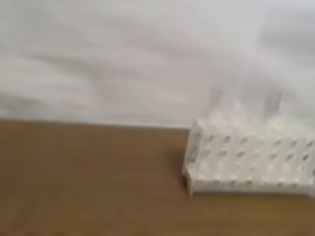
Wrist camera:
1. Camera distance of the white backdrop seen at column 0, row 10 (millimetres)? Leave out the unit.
535
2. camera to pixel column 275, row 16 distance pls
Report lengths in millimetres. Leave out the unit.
611
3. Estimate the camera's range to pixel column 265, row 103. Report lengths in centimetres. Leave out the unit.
66.3
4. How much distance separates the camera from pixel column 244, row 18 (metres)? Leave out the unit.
0.605
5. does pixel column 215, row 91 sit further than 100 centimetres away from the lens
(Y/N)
N
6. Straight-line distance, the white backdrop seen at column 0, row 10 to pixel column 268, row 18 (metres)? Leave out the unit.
0.403
